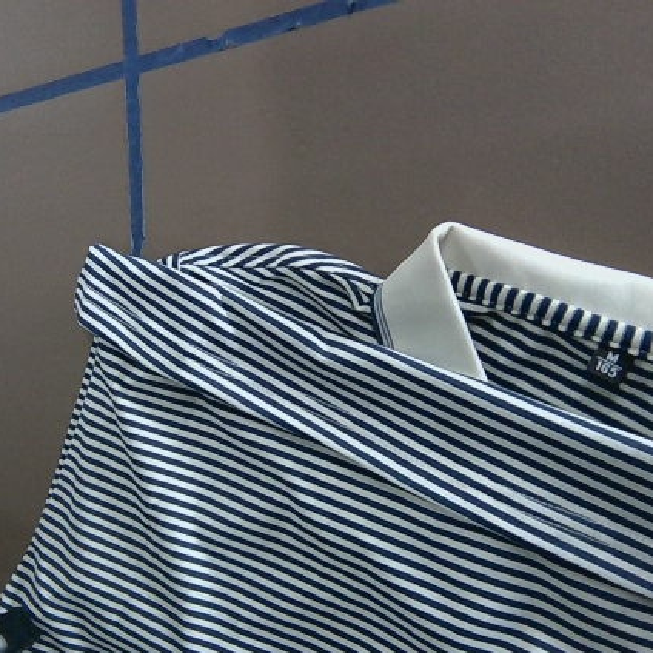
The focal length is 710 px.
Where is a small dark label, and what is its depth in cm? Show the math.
Position in the image: (610, 362)
Endpoints: (591, 357), (624, 373)
Size in pixels = √((624 − 591)² + (373 − 357)²) = 37 px
True size ≈ 1.4 cm
Distance = focal length × true size ÷ size in pixels = 710 × 1.4 ÷ 37 = 26.9 cm
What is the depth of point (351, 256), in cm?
33.7
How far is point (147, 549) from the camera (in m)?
0.366
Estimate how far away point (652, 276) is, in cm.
28.5
